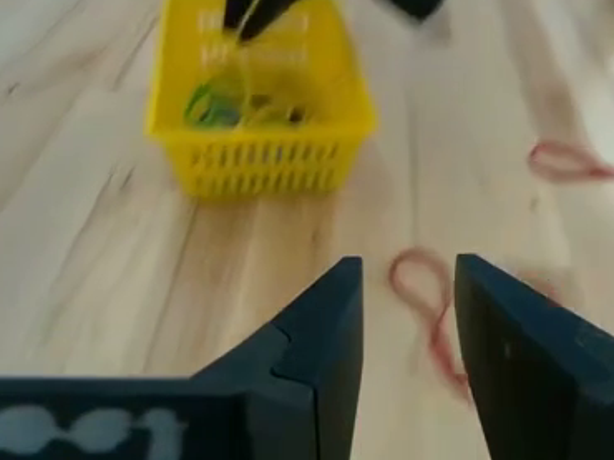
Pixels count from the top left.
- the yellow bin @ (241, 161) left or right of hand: left
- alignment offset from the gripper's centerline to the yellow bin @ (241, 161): 7.5 cm left and 2.8 cm down
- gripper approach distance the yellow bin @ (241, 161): 17.0 cm
